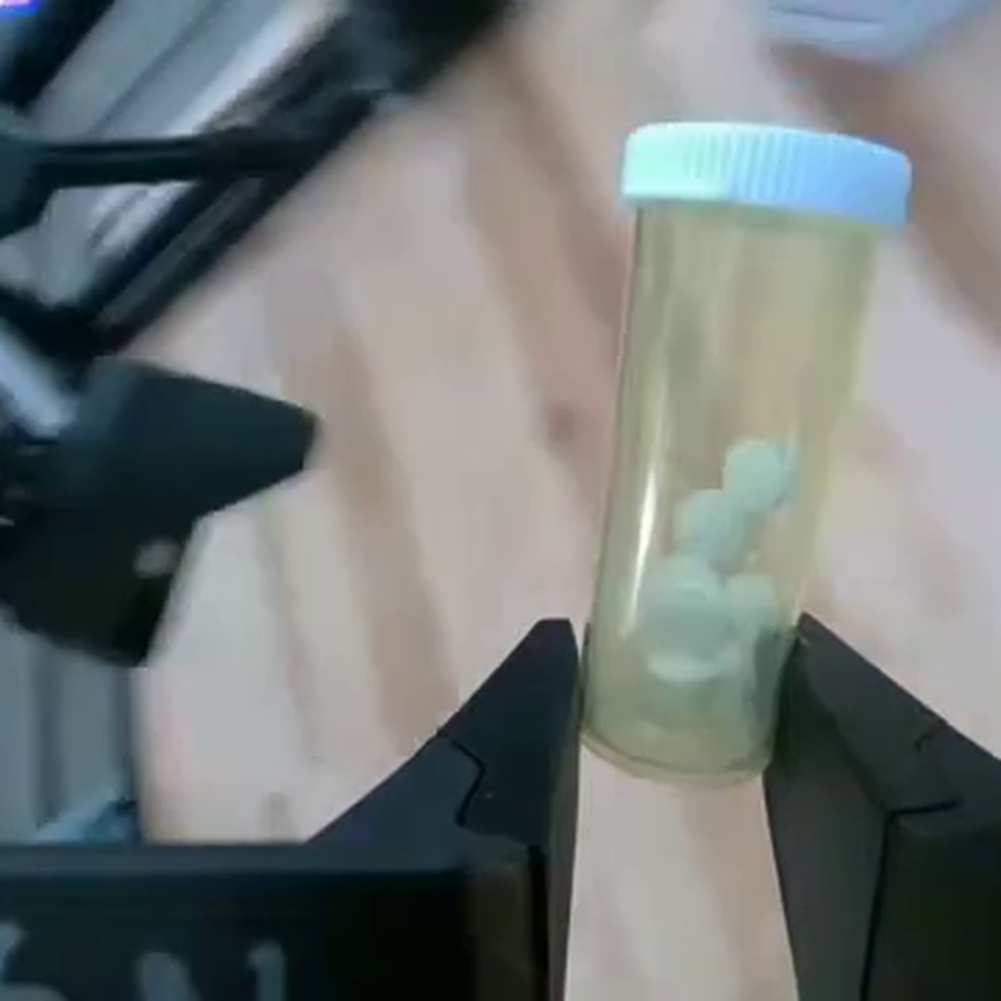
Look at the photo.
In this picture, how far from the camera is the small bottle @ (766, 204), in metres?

0.080 m

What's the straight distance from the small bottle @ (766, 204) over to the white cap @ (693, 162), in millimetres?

8 mm

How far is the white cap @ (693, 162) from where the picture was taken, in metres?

0.081 m

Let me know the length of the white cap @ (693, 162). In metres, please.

0.026 m

